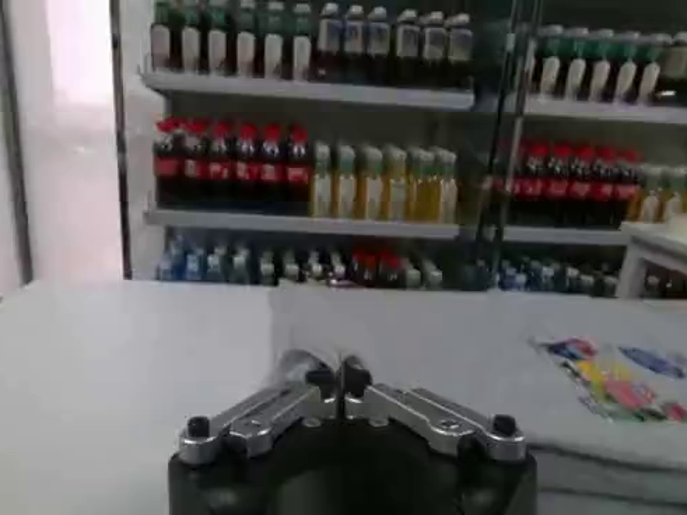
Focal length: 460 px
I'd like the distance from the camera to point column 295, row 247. 153.5 centimeters.
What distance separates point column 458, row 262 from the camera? 138.2 centimeters.
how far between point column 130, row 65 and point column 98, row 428 106.3 centimeters.
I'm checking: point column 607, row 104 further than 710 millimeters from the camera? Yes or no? Yes.
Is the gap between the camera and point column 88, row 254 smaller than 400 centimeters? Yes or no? Yes.
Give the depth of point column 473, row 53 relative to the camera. 130.2 centimeters.
